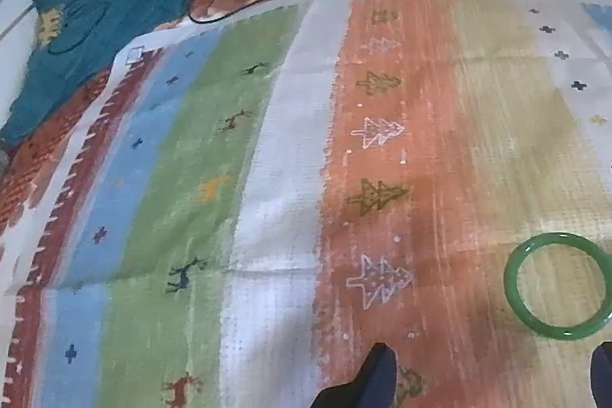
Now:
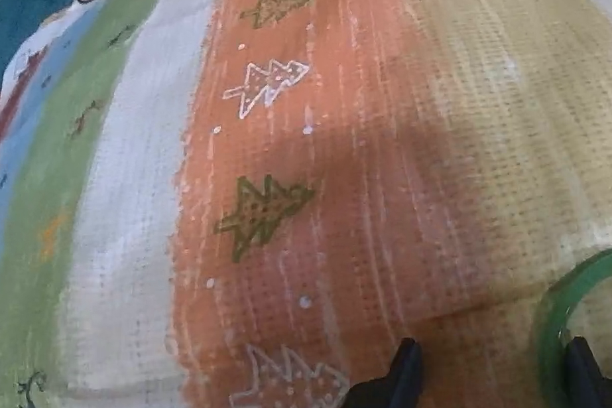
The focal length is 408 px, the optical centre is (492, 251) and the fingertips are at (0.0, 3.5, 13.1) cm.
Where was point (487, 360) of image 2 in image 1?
[482, 272]
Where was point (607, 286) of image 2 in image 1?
[545, 249]
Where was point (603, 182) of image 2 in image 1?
[548, 202]
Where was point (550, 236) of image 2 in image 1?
[519, 222]
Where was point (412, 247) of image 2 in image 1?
[454, 218]
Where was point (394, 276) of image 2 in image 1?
[443, 230]
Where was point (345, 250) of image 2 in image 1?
[420, 217]
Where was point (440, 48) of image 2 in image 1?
[476, 129]
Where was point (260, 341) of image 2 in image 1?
[370, 253]
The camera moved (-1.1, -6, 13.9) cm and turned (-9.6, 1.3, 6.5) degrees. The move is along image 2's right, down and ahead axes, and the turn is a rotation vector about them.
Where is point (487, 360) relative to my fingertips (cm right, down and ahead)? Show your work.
Same point in image 1: (482, 272)
Lens distortion: small
Corrected for the turn = (482, 272) rotated by (9.6, -1.3, -6.5) degrees = (471, 205)
Shift in y = 205 - 360 = -155 px
Pixels from centre = 205 - 251 = -46 px
Depth = (focal length * move down - pixels from centre * move ahead) / shift = (408 * (-6) - (-46) * 13.9) / (-155) = (-2448 - (-639.4)) / (-155) = -1808.6 / (-155) = 11.7 cm
Right of the camera = (x - centre x) * depth / focal length = (487 - 492) * 11.7 / 408 = -0.1 cm
Down from the camera = (y - centre y) * depth / focal length = (360 - 251) * 11.7 / 408 = 3.1 cm
Offset = (right, down, depth) - fingertips = (-0.1, 3.1, 11.7) - (0.0, 3.5, 13.1) = (-0.1, -0.4, -1.4) cm
Between the fingers? yes
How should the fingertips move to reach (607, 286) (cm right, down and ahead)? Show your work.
Same point in image 1: (545, 249)
Lens distortion: small
Corrected for the turn = (545, 249) rotated by (9.6, -1.3, -6.5) degrees = (532, 175)
Shift in y = 175 - 286 = -111 px
Pixels from centre = 175 - 251 = -76 px
Depth = (focal length * move down - pixels from centre * move ahead) / shift = (408 * (-6) - (-76) * 13.9) / (-111) = (-2448 - (-1056.4)) / (-111) = -1391.6 / (-111) = 12.5 cm
Right of the camera = (x - centre x) * depth / focal length = (607 - 492) * 12.5 / 408 = 3.5 cm
Down from the camera = (y - centre y) * depth / focal length = (286 - 251) * 12.5 / 408 = 1.1 cm
Offset = (right, down, depth) - fingertips = (3.5, 1.1, 12.5) - (0.0, 3.5, 13.1) = (3.5, -2.4, -0.6) cm
Between the fingers? no
